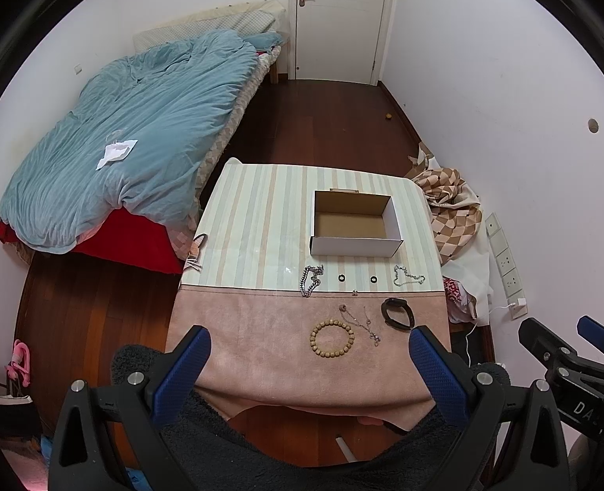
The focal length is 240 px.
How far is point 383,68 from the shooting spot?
1901mm

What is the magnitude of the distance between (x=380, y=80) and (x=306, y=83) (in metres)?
0.80

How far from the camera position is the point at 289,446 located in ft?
2.01

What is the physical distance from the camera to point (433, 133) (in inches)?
49.24

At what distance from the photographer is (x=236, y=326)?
0.42 metres

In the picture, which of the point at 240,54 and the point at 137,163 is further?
the point at 240,54

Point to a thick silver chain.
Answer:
[311, 280]

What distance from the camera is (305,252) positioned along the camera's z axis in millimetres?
512

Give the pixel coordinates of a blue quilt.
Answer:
(130, 139)

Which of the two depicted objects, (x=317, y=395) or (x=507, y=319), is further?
(x=507, y=319)

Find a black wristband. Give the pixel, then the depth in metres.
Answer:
(398, 313), 0.441 metres

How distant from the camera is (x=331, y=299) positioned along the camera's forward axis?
1.500 feet

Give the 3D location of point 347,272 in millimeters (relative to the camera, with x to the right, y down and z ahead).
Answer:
(93, 55, 489)

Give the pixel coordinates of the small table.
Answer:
(248, 336)

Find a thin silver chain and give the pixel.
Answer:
[408,276]

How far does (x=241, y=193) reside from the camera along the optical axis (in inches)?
23.60

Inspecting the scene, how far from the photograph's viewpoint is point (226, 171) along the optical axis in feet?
2.12

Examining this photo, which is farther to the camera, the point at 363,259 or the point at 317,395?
the point at 363,259

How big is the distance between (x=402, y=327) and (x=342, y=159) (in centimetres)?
117.7

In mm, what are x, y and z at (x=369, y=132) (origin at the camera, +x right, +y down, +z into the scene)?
(486, -826, 1568)

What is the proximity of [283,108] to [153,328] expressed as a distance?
1.76 meters

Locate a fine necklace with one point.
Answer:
(362,324)

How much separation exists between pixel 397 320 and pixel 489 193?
32.44 inches
